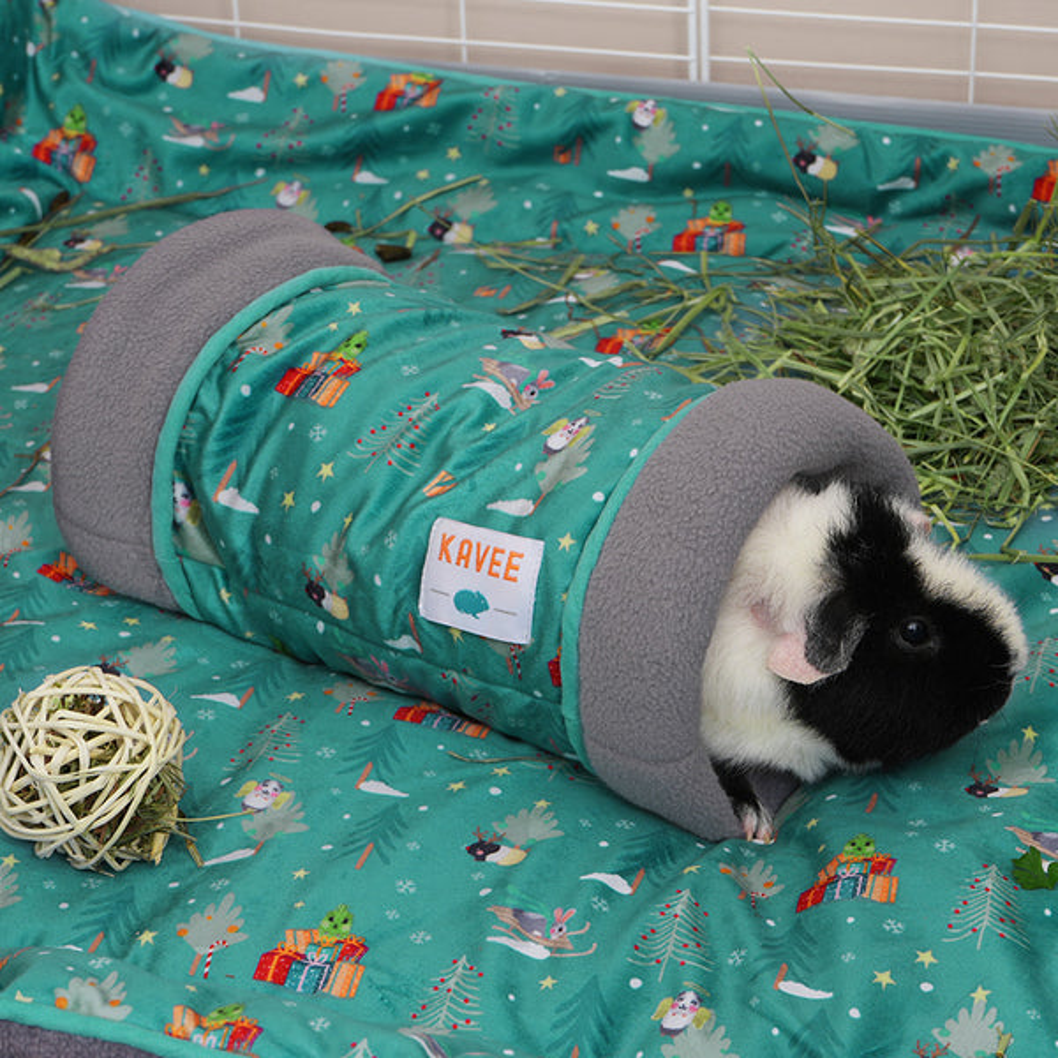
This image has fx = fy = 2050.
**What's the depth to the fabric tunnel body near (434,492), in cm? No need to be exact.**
69 cm

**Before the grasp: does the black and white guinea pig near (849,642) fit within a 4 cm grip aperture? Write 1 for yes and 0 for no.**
0

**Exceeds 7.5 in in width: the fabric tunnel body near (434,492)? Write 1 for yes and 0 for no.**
0

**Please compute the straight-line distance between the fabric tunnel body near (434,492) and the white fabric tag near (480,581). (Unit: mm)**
39 mm

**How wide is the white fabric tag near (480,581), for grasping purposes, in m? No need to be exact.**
0.04 m

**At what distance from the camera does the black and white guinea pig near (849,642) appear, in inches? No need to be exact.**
25 in

